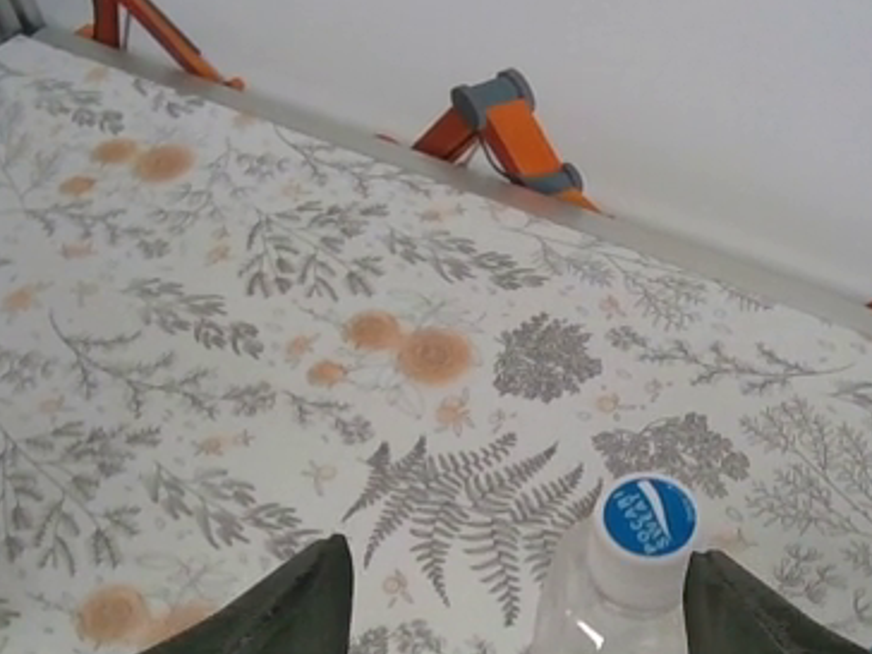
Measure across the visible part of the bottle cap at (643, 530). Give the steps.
True span ≈ 3.5 cm
Edges: (626, 604), (657, 476)
Span in pixels = √((657 − 626)² + (604 − 476)²) = 132 px
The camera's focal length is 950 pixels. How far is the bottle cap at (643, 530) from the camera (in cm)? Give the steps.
Distance from the camera = focal length × true span ÷ span in pixels = 950 × 3.5 ÷ 132 = 25.2 cm
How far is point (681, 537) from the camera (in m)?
0.25
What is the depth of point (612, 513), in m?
0.25
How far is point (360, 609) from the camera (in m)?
0.42
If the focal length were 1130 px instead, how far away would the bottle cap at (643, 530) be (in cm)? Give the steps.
Distance from the camera = focal length × true span ÷ span in pixels = 1130 × 3.5 ÷ 132 = 30.0 cm
